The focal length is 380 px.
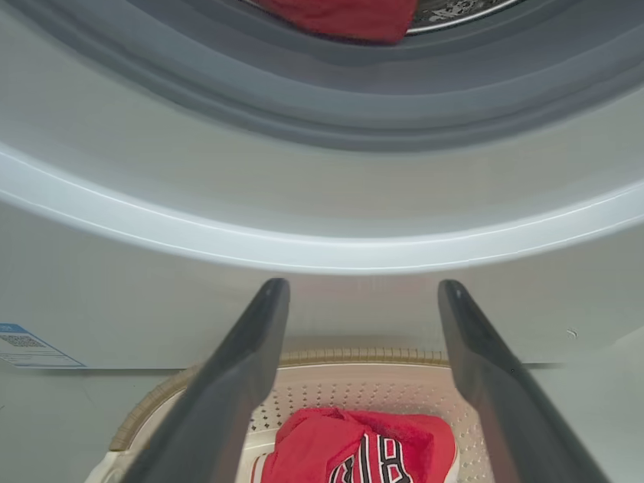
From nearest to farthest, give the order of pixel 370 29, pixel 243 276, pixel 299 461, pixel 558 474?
pixel 558 474 < pixel 370 29 < pixel 243 276 < pixel 299 461

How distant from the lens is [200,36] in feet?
0.457

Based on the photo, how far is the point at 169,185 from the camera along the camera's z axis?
0.609 feet

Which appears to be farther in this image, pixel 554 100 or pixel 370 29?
pixel 370 29

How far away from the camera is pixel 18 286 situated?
0.226 m

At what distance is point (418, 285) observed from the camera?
0.225 metres

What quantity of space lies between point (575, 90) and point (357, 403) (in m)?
0.278

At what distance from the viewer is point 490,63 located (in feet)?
0.461

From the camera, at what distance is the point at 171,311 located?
0.254 meters

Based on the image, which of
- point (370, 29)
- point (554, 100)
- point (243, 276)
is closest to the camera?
point (554, 100)

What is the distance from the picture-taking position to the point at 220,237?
20.3 cm

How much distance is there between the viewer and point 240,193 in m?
0.189

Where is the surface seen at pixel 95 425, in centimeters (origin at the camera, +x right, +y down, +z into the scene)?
(-20.8, 17.1, 36.0)

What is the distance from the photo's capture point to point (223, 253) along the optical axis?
0.203 metres

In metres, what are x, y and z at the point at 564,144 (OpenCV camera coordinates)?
(0.110, -0.045, 0.158)

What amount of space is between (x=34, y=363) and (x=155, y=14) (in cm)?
33.2

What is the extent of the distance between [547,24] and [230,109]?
12.7cm

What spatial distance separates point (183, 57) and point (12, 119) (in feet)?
0.252

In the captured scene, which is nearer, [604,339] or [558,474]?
[558,474]

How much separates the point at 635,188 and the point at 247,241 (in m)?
0.204

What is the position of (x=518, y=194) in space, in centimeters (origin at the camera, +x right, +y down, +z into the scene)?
(10.2, -2.4, 18.4)

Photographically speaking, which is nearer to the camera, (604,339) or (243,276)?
(243,276)

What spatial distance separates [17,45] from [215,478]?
0.495ft
